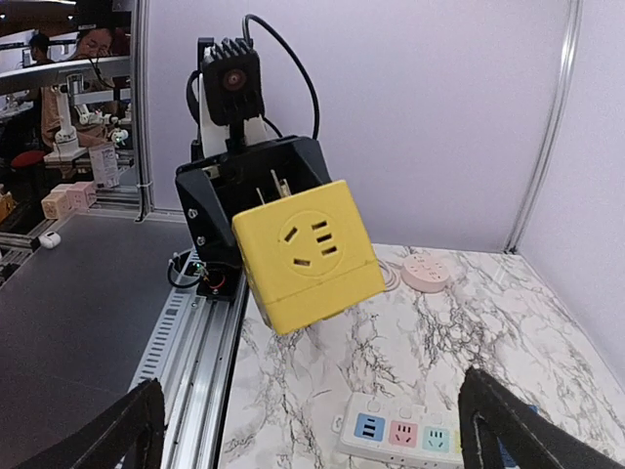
If the camera's axes are x right, y down, z forward, what are the coordinates of the white power strip relative to the camera, in centimetres?
(9.2, 23.1, 34.3)
